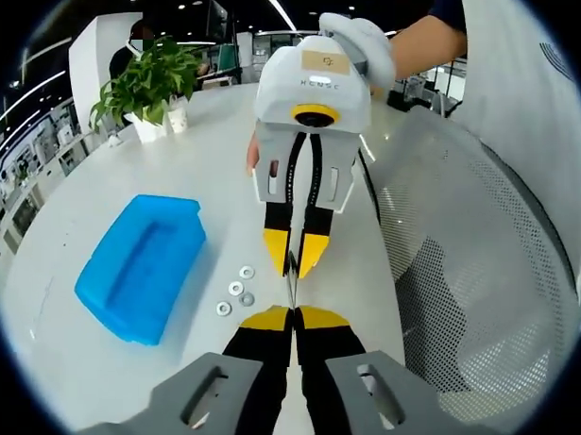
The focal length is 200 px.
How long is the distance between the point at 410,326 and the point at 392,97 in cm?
506.2

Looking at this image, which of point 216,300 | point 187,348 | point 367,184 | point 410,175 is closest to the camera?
point 187,348

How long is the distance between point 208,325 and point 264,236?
0.105 meters

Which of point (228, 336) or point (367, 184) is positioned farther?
point (367, 184)

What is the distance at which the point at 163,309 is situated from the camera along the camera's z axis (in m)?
0.153

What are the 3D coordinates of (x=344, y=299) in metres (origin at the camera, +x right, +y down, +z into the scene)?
(0.053, 0.081, 0.180)

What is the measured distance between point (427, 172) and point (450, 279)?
0.492 ft

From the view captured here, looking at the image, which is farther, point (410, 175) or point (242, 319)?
point (410, 175)

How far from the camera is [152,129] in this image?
493mm

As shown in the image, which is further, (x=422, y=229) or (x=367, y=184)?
(x=367, y=184)

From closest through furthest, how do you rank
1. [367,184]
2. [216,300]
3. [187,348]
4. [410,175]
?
[187,348]
[216,300]
[410,175]
[367,184]

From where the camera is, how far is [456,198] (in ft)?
0.585

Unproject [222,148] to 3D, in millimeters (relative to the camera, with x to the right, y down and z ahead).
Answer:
(-156, -158, 420)

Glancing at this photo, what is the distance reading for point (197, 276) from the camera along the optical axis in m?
0.198

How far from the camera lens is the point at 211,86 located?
7.502 ft

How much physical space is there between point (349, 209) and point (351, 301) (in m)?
0.136

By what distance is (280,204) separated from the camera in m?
0.158

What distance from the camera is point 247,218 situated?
26.1cm

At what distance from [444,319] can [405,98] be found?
507.4 cm

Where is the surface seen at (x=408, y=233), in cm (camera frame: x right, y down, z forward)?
(15.6, 2.1, 23.1)

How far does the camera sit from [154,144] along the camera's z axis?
487mm

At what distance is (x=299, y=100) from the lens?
86 mm

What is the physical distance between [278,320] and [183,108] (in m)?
0.666
